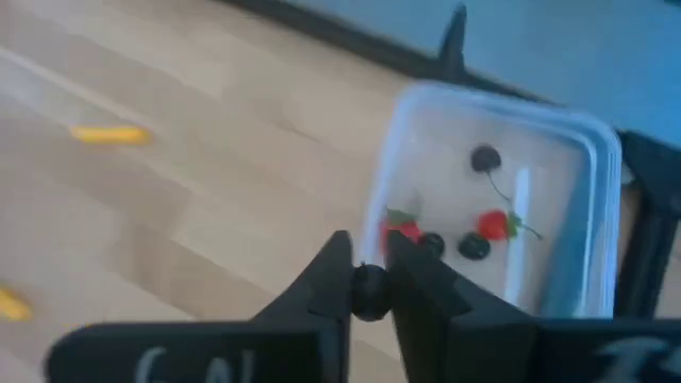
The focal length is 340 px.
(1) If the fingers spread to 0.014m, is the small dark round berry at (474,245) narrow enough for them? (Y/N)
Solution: N
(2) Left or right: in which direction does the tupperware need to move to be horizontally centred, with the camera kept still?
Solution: left
